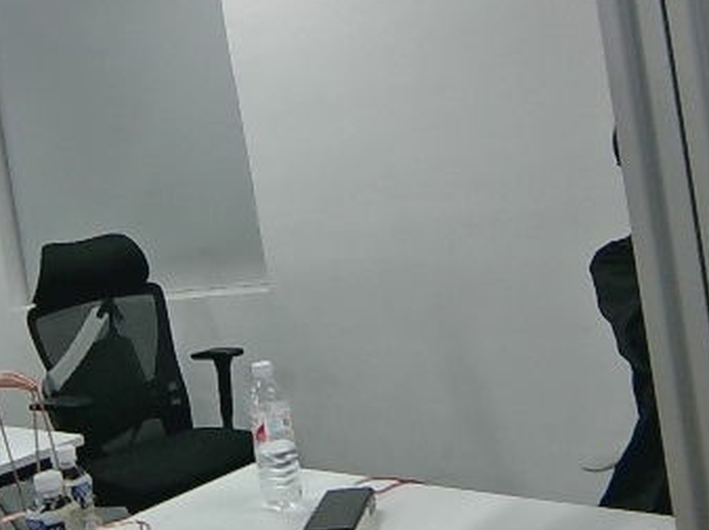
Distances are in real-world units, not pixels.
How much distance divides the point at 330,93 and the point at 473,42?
56.5cm

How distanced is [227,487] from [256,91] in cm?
195.2

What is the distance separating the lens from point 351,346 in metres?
3.268

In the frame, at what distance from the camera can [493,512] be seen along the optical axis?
138.5 cm

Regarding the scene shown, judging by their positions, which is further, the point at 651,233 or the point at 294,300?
the point at 294,300

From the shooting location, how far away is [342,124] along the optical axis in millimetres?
3128

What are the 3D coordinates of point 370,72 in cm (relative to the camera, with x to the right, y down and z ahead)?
(5.0, -60.7, 302.3)

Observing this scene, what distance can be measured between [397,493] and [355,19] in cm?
188.3

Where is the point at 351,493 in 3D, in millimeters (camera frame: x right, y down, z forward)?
(-6, 338, 1466)

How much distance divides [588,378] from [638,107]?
2.353 meters

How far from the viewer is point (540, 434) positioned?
9.325 ft

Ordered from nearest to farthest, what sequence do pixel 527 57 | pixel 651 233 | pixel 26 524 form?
1. pixel 651 233
2. pixel 26 524
3. pixel 527 57

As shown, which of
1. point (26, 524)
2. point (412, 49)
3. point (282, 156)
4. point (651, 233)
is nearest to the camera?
point (651, 233)

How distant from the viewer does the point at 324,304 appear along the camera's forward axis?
3.316 meters

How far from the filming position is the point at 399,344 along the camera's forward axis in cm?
312.9

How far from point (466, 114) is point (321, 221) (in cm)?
68.3

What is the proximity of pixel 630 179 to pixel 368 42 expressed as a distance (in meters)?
2.639

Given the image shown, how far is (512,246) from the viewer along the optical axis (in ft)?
9.179

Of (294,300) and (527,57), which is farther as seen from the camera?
(294,300)

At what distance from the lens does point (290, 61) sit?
323.5 cm

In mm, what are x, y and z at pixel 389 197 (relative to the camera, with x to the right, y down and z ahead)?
(108, -212, 3056)

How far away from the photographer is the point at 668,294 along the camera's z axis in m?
0.455
